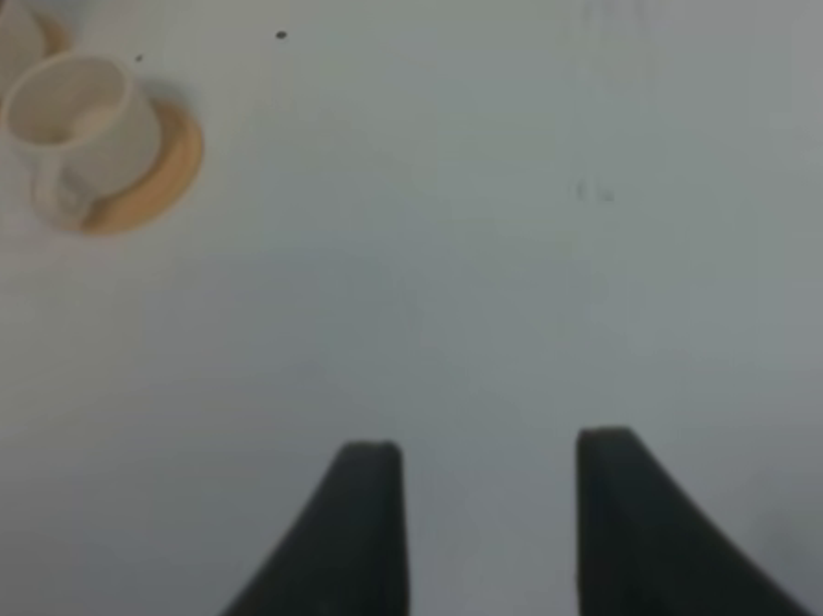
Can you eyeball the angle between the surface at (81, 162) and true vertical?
2°
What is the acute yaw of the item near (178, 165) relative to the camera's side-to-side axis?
70°
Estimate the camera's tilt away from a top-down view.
34°
